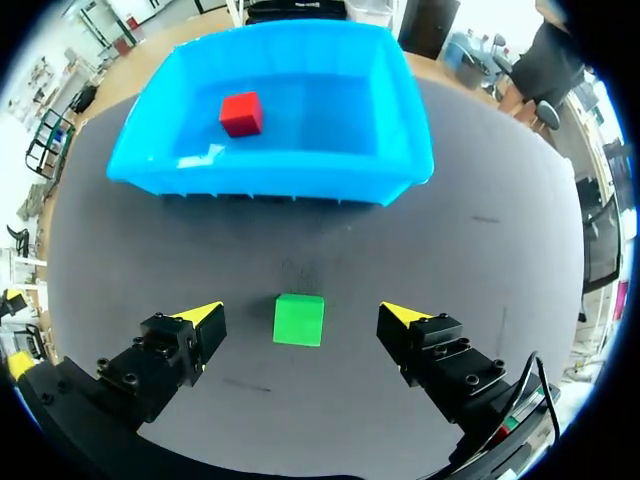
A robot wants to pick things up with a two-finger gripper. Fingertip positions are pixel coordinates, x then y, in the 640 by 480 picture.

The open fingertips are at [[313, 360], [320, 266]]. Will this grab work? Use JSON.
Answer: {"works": true}

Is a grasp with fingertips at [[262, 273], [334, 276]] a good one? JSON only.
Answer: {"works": false, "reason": "slips"}

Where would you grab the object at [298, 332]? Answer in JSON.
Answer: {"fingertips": [[266, 312], [337, 316]]}

